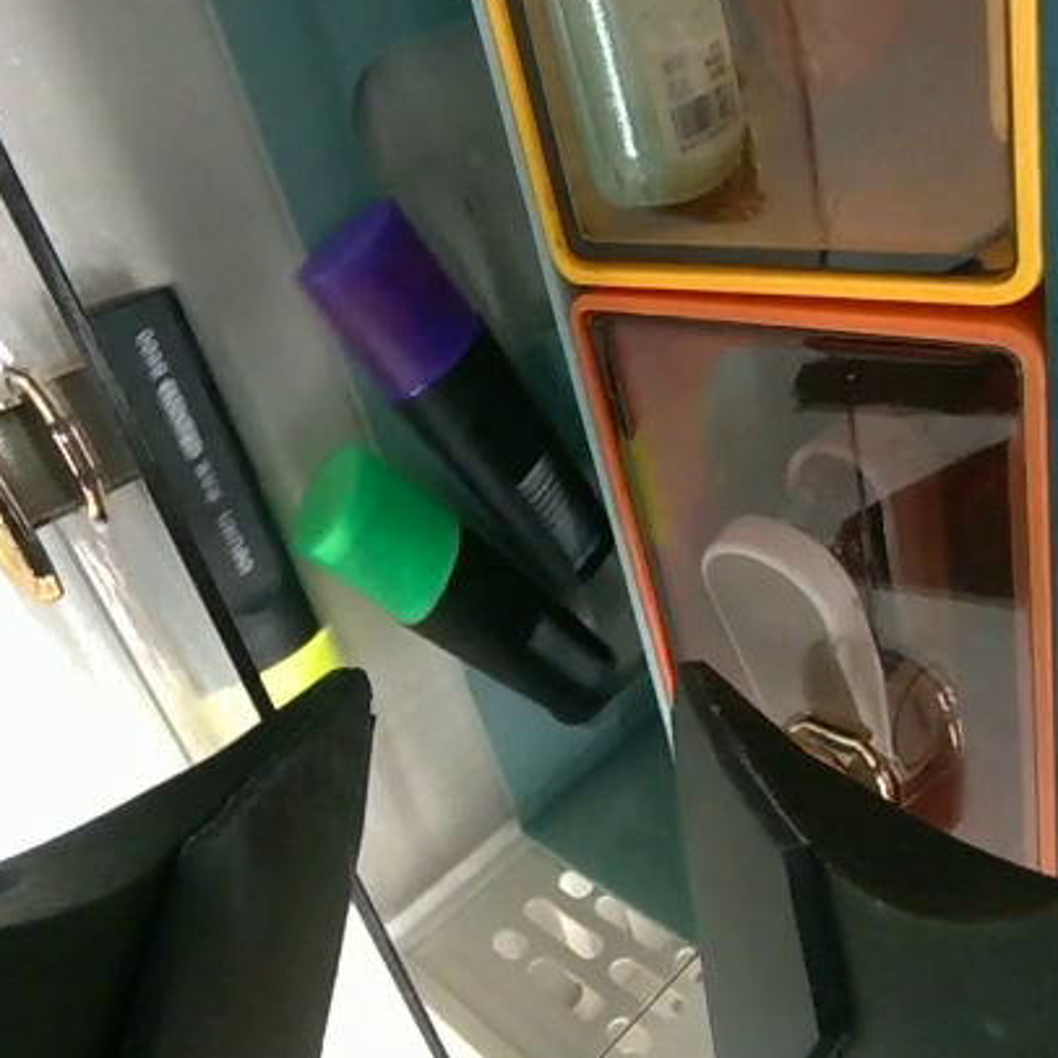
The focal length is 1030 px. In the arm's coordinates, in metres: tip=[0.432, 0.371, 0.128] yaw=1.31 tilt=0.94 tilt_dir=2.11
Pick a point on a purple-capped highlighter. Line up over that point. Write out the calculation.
Purple-capped highlighter: pixel (376, 282)
Where the gripper would land: (239, 571)
Offset right in the image: about 0.026 m
Offset up in the image: about 0.058 m
Image right, in the arm's axes = (cos(yaw), sin(yaw)) = (cos(1.31), sin(1.31)) = (0.258, 0.966)
Image up, in the arm's axes = (-sin(yaw), cos(yaw)) = (-0.966, 0.258)
Move = offset right * image right + offset up * image up = 0.026 * (0.258, 0.966) + 0.058 * (-0.966, 0.258) = (-0.049, 0.040) m
Target = tip + move = (0.432, 0.371) + (-0.049, 0.040) = (0.383, 0.411) m
Length of the move = sqrt((-0.049)^2 + 0.040^2) = 0.063 m
Lined up to begin with (within 0.02 m)? 0.063 >= 0.02, so no
